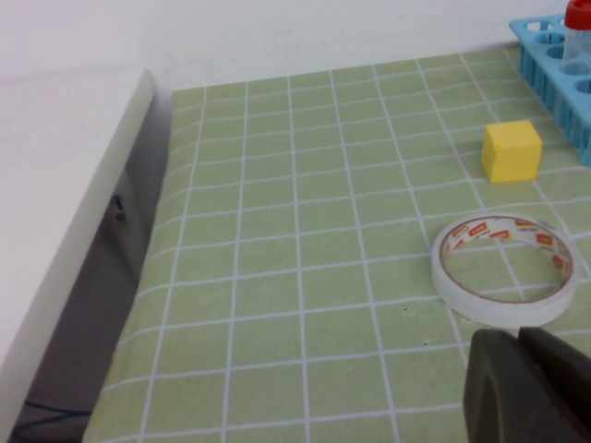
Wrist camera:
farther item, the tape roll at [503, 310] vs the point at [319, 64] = point at [319, 64]
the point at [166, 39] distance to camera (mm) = 687
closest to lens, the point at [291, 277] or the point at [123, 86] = point at [291, 277]
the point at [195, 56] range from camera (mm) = 701
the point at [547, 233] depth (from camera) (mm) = 410
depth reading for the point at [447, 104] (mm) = 609
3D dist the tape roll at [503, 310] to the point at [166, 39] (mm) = 520
